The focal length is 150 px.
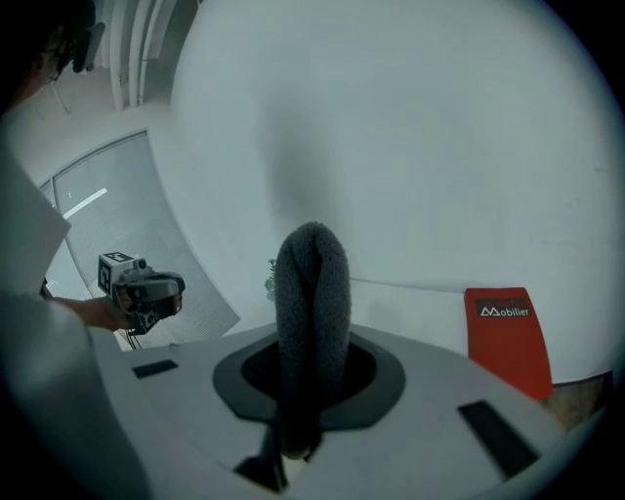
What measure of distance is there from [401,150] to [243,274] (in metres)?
1.049

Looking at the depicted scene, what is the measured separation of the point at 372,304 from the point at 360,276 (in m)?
0.116

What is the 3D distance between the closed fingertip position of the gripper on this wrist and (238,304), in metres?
1.519

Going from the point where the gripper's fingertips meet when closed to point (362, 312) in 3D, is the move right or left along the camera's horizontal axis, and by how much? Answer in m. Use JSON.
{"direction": "right", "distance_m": 0.144}

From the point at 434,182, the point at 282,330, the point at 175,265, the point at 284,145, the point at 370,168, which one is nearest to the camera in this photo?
the point at 282,330

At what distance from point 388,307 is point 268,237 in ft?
1.848

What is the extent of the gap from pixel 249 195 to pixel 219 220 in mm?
353

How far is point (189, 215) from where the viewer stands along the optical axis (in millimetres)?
949

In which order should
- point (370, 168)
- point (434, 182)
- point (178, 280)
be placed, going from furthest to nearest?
point (370, 168), point (434, 182), point (178, 280)

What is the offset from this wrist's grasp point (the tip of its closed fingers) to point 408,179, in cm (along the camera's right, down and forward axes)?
(20.6, -19.4, 15.0)

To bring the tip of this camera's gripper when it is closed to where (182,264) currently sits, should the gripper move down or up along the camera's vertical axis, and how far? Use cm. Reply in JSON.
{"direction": "down", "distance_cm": 10.2}

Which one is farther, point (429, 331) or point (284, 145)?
point (284, 145)

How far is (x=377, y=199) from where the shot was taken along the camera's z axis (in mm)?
322

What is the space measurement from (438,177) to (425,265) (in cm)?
21.1

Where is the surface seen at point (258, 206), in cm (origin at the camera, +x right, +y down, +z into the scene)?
(-23.1, -17.5, 59.5)

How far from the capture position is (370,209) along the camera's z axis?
346mm

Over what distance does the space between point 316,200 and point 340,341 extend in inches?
16.45

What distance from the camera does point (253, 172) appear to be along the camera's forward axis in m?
0.512

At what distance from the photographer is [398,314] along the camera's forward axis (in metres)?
0.316

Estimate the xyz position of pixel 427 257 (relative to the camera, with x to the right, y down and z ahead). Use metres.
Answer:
(0.281, 0.024, 0.307)

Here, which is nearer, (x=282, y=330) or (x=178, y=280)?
(x=282, y=330)

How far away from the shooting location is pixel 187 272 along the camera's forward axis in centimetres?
113.9

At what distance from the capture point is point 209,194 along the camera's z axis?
2.372 feet

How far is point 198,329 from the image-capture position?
3.930 feet

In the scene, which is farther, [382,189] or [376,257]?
[376,257]

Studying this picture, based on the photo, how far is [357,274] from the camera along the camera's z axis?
0.485 metres

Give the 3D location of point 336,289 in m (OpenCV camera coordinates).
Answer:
(0.011, 0.020, 0.066)
